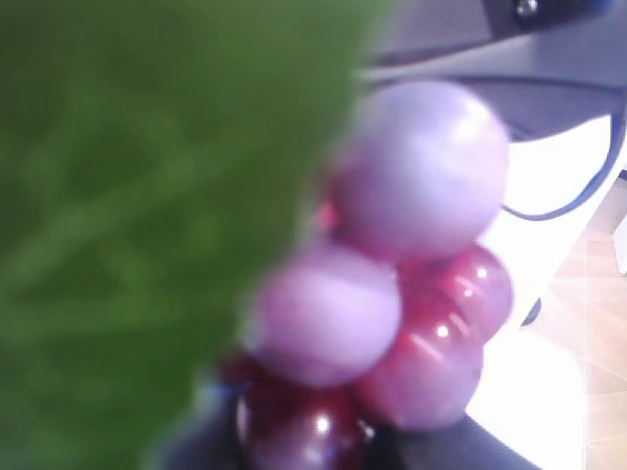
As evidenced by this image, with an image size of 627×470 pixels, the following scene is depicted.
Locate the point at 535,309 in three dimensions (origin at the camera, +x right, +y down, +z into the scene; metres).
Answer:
(0.894, 0.298, 2.264)

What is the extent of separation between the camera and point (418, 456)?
0.07m

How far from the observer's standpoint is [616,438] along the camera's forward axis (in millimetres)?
1915

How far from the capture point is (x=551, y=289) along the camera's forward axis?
8.602 ft

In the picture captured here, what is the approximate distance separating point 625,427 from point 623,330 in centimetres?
66.5

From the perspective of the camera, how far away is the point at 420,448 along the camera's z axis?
2.95 inches

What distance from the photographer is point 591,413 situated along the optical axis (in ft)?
6.51

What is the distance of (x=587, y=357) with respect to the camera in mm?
2261

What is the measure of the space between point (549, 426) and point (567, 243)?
705 millimetres

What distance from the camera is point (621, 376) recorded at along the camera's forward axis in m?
2.23

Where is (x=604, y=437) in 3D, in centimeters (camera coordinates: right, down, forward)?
(96.9, 67.3, 190.2)

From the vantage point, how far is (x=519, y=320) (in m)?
1.36

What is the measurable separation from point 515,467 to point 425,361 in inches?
0.72

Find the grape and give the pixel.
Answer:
(410,280)
